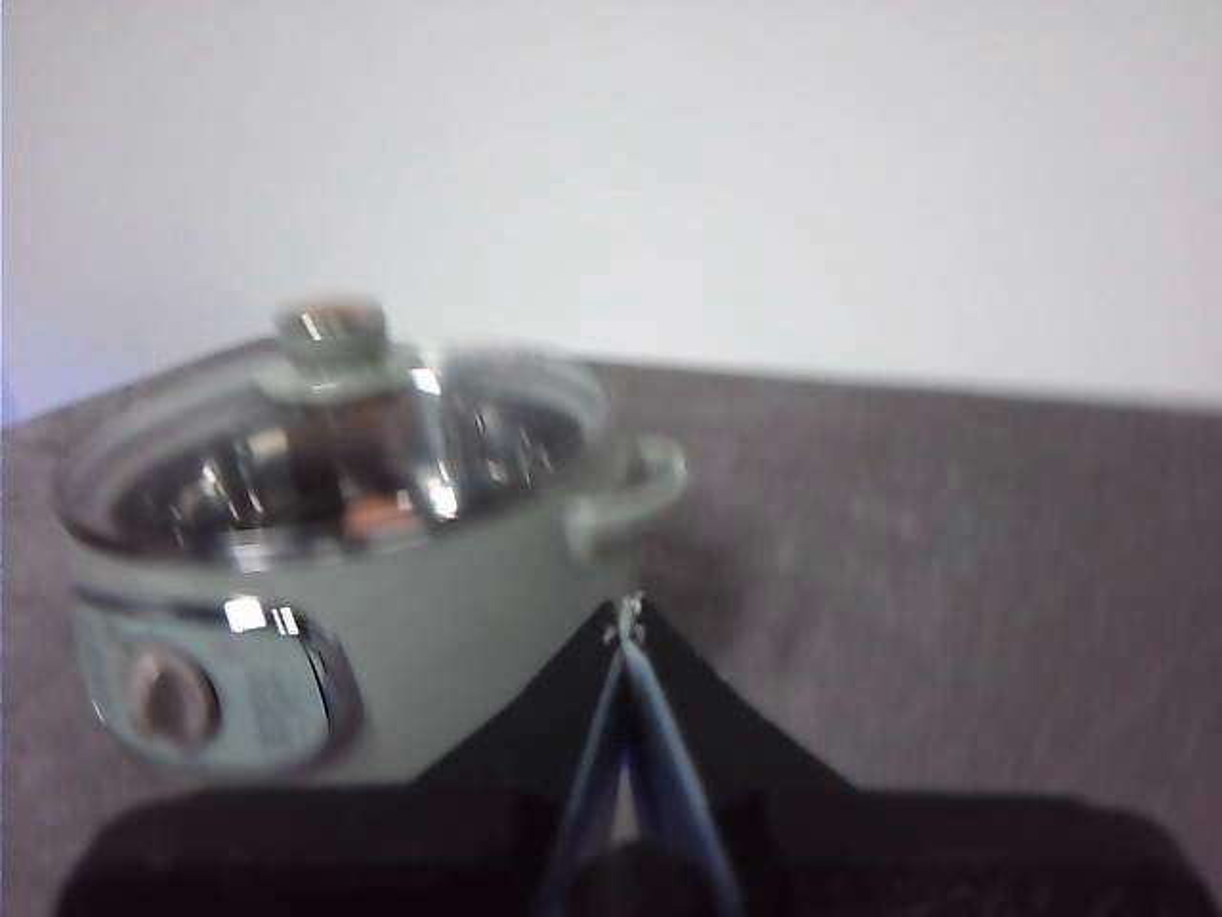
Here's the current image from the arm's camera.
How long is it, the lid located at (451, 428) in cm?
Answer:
24.1
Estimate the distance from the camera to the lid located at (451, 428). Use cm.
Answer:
48.1
